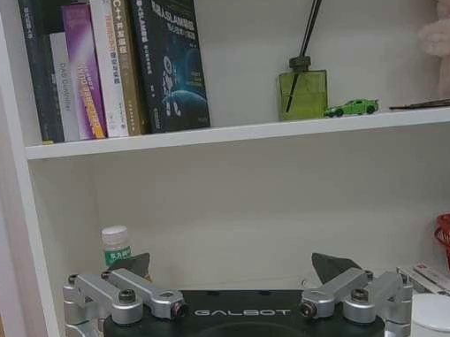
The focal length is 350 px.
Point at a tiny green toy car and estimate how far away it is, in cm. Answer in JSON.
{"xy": [352, 108], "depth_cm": 51.2}
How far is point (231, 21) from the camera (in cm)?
67.4
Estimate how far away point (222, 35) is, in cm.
67.9
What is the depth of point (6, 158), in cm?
72.5
